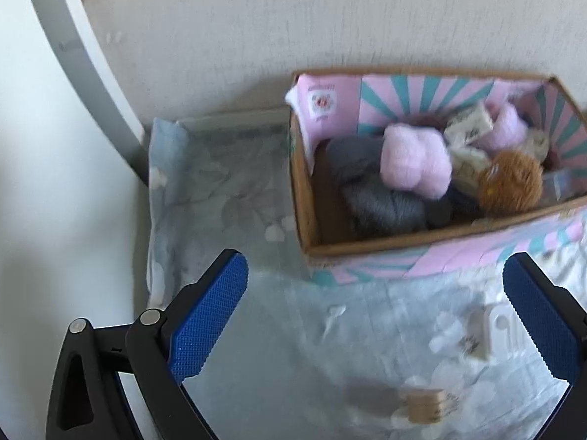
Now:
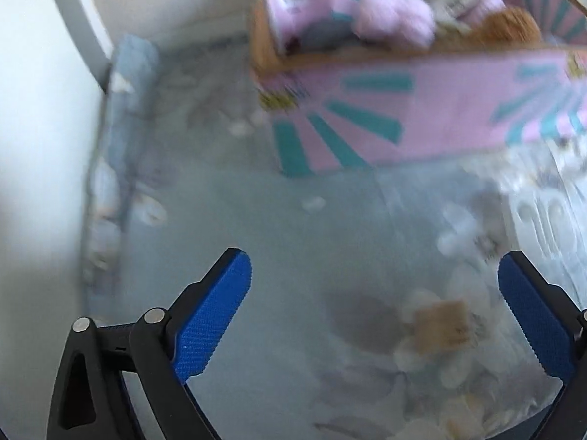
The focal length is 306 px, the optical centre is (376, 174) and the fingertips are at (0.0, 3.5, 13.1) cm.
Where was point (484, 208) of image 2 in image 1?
[470, 315]
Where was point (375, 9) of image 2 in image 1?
[400, 168]
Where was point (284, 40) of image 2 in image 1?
[311, 147]
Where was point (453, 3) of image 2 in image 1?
[472, 132]
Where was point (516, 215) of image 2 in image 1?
[493, 324]
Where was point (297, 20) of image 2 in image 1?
[324, 126]
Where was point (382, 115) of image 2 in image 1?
[399, 263]
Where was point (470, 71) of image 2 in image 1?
[473, 241]
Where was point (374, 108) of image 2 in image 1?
[393, 262]
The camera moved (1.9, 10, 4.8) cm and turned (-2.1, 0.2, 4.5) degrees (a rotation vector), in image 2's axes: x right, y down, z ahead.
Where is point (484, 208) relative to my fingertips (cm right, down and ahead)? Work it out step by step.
Match in image 1: (470, 315)
Lens distortion: too large to triangulate
Depth ≈ 24.3 cm
Right of the camera ≈ 9.1 cm
Down from the camera ≈ 2.8 cm
From the fingertips = (right, down, depth) − fingertips = (9.1, 2.8, 24.3) − (0.0, 3.5, 13.1) = (9.1, -0.7, 11.2) cm
Between the fingers? no
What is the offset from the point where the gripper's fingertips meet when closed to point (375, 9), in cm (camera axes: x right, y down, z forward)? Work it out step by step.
Match in image 1: (400, 168)
Lens distortion: too large to triangulate
Depth ≈ 19.7 cm
Right of the camera ≈ -0.1 cm
Down from the camera ≈ -11.9 cm
From the fingertips = (right, down, depth) − fingertips = (-0.1, -11.9, 19.7) − (0.0, 3.5, 13.1) = (-0.1, -15.4, 6.6) cm
Between the fingers? no
